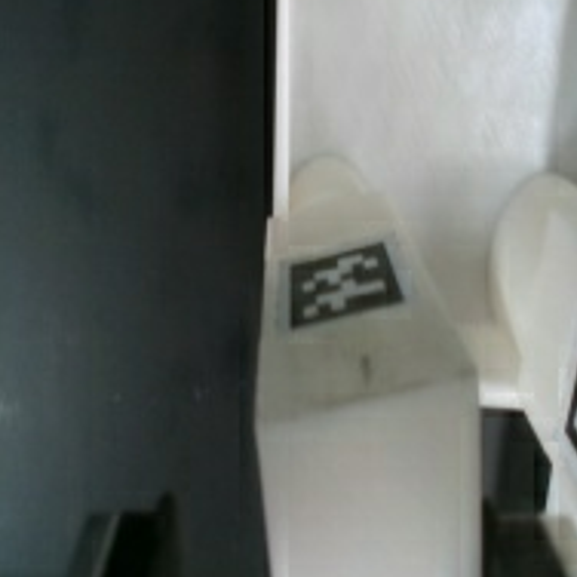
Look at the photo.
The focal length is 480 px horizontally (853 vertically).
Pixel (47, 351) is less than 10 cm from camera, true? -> no
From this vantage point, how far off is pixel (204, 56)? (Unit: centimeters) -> ~14.5 cm
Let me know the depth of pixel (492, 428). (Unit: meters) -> ~0.171 m
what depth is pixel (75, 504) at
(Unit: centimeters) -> ~17.6 cm
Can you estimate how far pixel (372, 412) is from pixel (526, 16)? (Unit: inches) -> ~4.3 in
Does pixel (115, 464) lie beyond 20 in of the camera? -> no
